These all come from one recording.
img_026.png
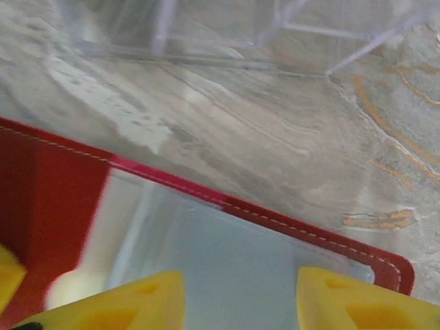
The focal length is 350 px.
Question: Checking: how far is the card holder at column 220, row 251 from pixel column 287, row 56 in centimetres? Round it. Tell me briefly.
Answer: Around 7 centimeters, point to point.

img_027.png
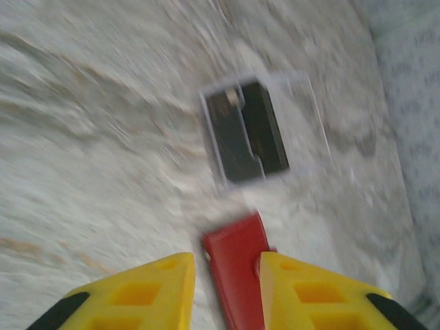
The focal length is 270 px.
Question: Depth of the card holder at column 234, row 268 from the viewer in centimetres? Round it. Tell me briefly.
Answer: Maybe 24 centimeters.

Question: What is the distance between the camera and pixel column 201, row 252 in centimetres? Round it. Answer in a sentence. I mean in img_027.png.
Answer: That's 24 centimeters.

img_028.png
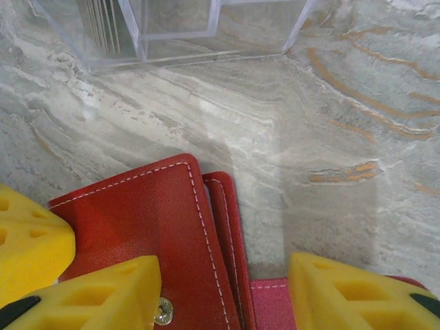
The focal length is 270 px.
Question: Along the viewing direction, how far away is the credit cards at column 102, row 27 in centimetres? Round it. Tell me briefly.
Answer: Roughly 10 centimeters from the viewpoint.

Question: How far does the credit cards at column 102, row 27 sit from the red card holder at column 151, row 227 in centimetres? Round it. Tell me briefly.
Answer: Roughly 8 centimeters.

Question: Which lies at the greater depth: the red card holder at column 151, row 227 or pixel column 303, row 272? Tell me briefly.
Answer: The red card holder at column 151, row 227, I'd say.

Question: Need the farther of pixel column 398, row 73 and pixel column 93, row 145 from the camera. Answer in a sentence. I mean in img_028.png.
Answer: Pixel column 93, row 145 is more distant.

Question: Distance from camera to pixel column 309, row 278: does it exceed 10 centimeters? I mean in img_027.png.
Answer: No

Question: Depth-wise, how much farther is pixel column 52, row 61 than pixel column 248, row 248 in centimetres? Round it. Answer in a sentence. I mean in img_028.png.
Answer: That's about 3 centimeters.

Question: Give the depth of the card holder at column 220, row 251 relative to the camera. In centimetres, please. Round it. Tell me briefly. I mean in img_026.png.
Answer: Around 12 centimeters.

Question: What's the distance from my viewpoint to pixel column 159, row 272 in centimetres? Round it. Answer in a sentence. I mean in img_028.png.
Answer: It's about 10 centimeters away.

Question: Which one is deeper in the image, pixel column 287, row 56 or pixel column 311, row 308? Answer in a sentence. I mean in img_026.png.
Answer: Pixel column 287, row 56 is more distant.

